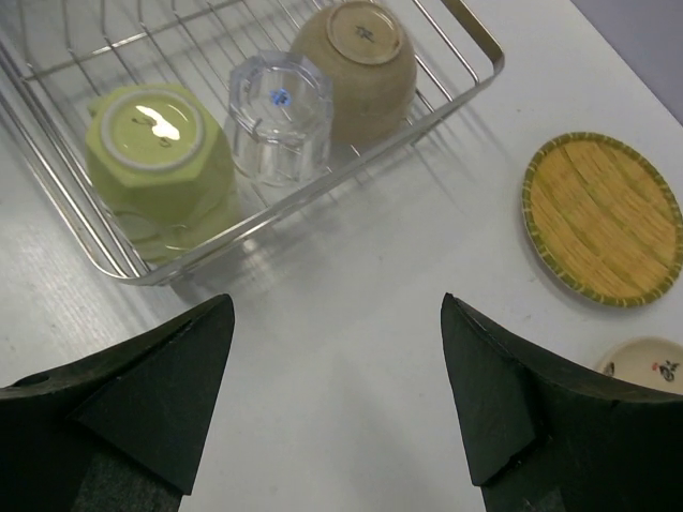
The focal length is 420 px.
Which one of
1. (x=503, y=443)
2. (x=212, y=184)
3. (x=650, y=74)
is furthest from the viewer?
(x=650, y=74)

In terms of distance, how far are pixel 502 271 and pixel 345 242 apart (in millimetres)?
147

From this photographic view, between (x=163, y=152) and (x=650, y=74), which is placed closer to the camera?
(x=163, y=152)

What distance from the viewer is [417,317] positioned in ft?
1.17

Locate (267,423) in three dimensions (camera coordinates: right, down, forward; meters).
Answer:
(-0.055, 0.124, 0.313)

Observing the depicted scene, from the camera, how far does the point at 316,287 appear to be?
348mm

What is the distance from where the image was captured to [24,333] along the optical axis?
11.77 inches

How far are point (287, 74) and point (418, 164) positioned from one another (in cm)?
17.3

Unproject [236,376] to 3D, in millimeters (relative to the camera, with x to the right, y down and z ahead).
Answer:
(-79, 90, 318)

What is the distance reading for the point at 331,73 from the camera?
11.97 inches

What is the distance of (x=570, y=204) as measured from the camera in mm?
408

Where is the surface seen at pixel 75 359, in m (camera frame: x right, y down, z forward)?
(-0.189, 0.073, 0.301)

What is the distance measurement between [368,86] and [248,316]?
19.7 centimetres

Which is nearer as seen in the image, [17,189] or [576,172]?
[17,189]

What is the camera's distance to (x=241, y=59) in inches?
15.49

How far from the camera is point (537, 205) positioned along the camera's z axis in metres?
0.39

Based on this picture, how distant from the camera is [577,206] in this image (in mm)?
410

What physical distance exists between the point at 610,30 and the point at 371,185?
0.37 m

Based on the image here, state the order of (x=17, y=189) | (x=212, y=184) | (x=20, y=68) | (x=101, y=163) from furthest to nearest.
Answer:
(x=20, y=68)
(x=17, y=189)
(x=212, y=184)
(x=101, y=163)

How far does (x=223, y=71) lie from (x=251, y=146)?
0.559ft

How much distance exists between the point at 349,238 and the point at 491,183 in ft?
0.51

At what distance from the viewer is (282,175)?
0.949 feet

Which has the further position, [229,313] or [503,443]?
[229,313]
